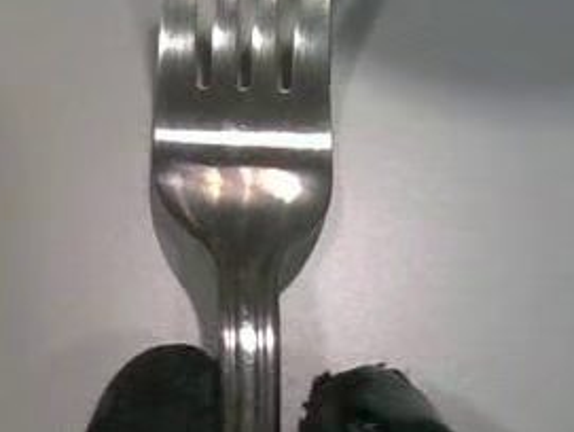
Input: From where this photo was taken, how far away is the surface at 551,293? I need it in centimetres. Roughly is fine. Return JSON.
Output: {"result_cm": 11}
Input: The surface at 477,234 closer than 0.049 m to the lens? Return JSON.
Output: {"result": false}
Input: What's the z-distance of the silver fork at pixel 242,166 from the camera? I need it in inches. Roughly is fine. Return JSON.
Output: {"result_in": 4}
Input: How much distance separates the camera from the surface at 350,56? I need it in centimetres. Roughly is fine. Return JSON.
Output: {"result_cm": 13}
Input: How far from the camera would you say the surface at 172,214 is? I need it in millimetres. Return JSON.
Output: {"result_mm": 110}
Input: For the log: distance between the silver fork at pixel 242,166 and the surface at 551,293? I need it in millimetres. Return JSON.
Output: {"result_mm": 43}
